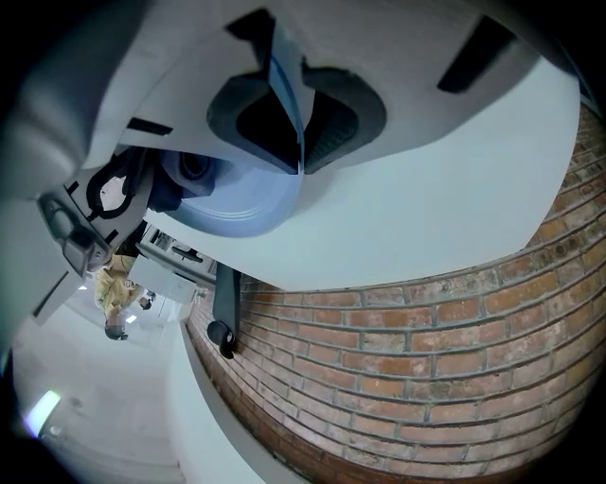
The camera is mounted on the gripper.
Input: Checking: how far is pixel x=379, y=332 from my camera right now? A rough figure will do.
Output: 314mm
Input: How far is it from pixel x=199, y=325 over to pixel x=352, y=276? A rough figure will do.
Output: 1906mm
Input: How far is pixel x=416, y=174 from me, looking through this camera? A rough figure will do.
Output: 115mm
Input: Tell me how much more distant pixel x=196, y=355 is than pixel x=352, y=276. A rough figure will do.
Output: 554mm
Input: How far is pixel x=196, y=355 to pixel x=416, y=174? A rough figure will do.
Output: 1737mm
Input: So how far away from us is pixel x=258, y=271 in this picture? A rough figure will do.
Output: 449mm
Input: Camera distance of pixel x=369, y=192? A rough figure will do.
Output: 147mm
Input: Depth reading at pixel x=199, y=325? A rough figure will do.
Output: 1347mm
